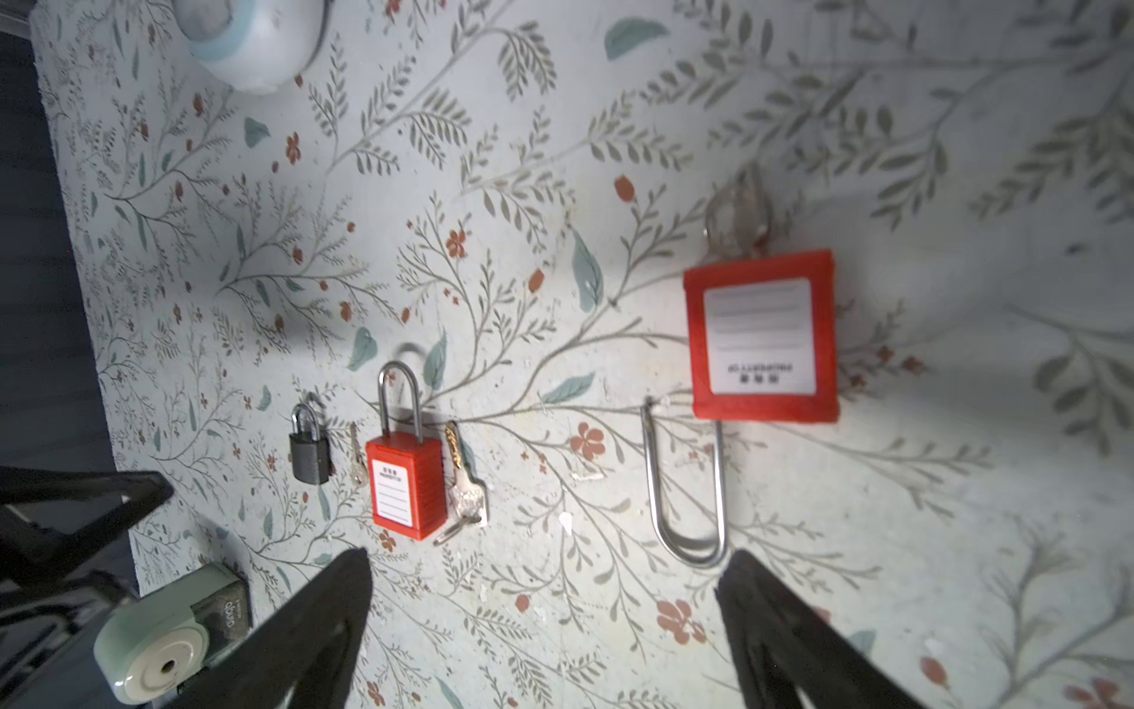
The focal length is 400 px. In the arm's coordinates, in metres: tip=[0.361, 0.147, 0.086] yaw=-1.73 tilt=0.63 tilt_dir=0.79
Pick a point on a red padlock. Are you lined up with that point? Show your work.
Red padlock: at (761, 334)
Going straight down, the gripper lands at: (638, 459)
Gap right in the image ≈ 0.042 m
Gap up in the image ≈ 0.050 m
Image right, in the arm's axes = (cos(yaw), sin(yaw)) = (cos(-1.73), sin(-1.73)) = (-0.159, -0.987)
Image up, in the arm's axes = (-sin(yaw), cos(yaw)) = (0.987, -0.159)
Move = gap right × image right + gap up × image up = 0.042 × (-0.159, -0.987) + 0.050 × (0.987, -0.159) = (0.043, -0.049) m
New position = tip + move = (0.361, 0.147) + (0.043, -0.049) = (0.404, 0.098) m
Distance to move = √(0.043² + (-0.049)²) = 0.065 m
Lined up (within 0.02 m)? 0.065 ≥ 0.02, so no
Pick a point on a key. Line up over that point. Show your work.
Key: at (736, 214)
Going straight down, the gripper lands at: (638, 459)
Gap right in the image ≈ 0.032 m
Gap up in the image ≈ 0.086 m
Image right, in the arm's axes = (cos(yaw), sin(yaw)) = (cos(-1.73), sin(-1.73)) = (-0.159, -0.987)
Image up, in the arm's axes = (-sin(yaw), cos(yaw)) = (0.987, -0.159)
Move = gap right × image right + gap up × image up = 0.032 × (-0.159, -0.987) + 0.086 × (0.987, -0.159) = (0.080, -0.045) m
New position = tip + move = (0.361, 0.147) + (0.080, -0.045) = (0.441, 0.102) m
Distance to move = √(0.080² + (-0.045)²) = 0.092 m
Lined up to begin with (within 0.02 m)? 0.092 ≥ 0.02, so no
